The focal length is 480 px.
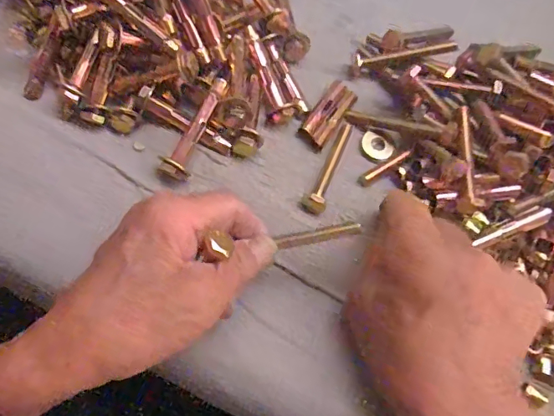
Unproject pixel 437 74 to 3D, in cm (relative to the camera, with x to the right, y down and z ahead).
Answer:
(9.8, -8.4, 32.2)

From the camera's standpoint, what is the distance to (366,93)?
330 millimetres

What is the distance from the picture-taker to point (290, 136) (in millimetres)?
309

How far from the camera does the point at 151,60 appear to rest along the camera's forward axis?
28.4 cm

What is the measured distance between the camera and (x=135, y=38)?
0.275 meters

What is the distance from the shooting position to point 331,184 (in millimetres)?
300

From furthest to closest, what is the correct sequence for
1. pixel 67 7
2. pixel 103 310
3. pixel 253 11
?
1. pixel 253 11
2. pixel 67 7
3. pixel 103 310

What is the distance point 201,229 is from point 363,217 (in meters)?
0.113

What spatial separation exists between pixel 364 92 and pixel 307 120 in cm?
4.9

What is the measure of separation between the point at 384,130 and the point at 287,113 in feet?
0.210

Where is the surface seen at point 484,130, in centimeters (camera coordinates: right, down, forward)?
(11.7, -4.5, 29.9)

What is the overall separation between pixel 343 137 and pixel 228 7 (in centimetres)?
11.4

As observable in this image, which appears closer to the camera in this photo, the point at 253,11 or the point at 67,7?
the point at 67,7

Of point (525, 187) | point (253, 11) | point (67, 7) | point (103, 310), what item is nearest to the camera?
point (103, 310)

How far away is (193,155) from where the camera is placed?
278mm

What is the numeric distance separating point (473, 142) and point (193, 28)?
0.585 ft

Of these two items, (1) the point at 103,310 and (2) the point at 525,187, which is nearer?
(1) the point at 103,310

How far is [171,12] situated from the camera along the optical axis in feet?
0.927

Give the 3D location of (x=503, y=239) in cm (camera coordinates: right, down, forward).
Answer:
(12.2, 1.8, 28.6)

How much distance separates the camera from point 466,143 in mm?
294

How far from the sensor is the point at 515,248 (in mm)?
288

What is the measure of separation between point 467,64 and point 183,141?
185 mm
